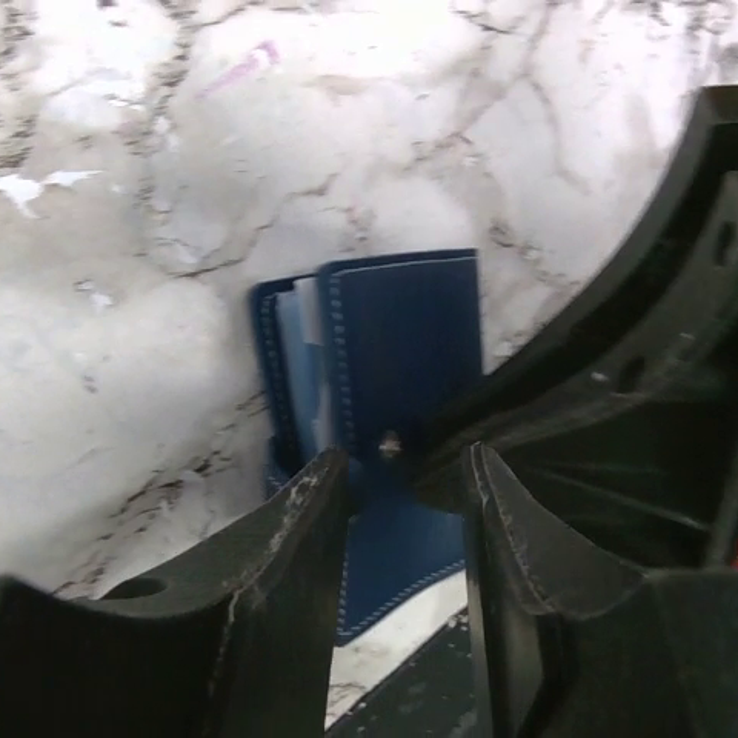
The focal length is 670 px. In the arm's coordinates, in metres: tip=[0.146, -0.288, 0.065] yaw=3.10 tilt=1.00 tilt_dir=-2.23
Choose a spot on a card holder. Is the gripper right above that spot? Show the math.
Card holder: at (400, 300)
Spot straight below the gripper: (302, 431)
Gap right in the image ~ 0.023 m
Gap up in the image ~ 0.036 m
Image right, in the arm's axes = (cos(yaw), sin(yaw)) = (cos(3.10), sin(3.10)) = (-0.999, 0.042)
Image up, in the arm's axes = (-sin(yaw), cos(yaw)) = (-0.042, -0.999)
Move = gap right * image right + gap up * image up = 0.023 * (-0.999, 0.042) + 0.036 * (-0.042, -0.999) = (-0.024, -0.035) m
Goal = tip + move = (0.146, -0.288) + (-0.024, -0.035) = (0.122, -0.323) m
Distance to move = sqrt((-0.024)**2 + (-0.035)**2) = 0.042 m
Lined up (within 0.02 m)? 0.042 >= 0.02, so no
